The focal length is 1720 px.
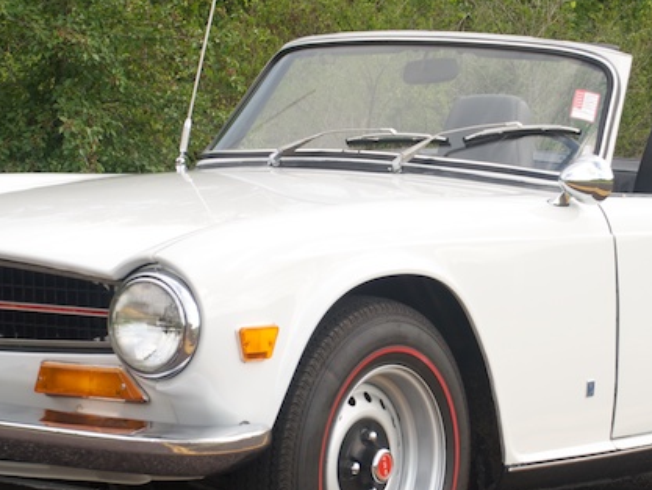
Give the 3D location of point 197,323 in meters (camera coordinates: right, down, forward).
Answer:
(-0.27, 0.17, 3.64)

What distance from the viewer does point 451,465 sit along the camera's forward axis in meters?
4.24

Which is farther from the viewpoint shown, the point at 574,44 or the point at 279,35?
the point at 279,35

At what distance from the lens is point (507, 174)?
4.99m

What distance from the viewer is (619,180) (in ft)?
20.7

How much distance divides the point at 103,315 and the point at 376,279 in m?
0.70

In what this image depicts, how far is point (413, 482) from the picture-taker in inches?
167

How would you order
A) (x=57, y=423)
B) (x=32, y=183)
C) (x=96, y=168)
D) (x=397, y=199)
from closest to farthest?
(x=57, y=423) → (x=397, y=199) → (x=32, y=183) → (x=96, y=168)

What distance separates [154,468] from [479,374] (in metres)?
1.07

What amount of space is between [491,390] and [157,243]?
102 cm

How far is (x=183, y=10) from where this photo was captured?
15552 mm

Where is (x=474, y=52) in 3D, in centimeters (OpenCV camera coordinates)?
(46, -60, 537)

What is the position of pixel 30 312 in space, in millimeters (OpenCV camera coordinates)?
(-662, 151, 3861)

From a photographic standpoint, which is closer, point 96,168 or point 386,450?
point 386,450

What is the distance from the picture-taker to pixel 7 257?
3835 millimetres

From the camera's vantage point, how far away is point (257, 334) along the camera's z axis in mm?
3729

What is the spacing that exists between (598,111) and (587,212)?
58cm

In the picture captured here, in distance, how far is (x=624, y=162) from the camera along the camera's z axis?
6.75 metres

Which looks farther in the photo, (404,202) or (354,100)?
(354,100)

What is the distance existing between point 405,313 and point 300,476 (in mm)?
521

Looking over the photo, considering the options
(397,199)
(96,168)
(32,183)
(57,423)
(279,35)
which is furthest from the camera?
(279,35)

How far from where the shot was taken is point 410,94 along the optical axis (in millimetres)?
5357

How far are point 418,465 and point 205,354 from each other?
823 millimetres
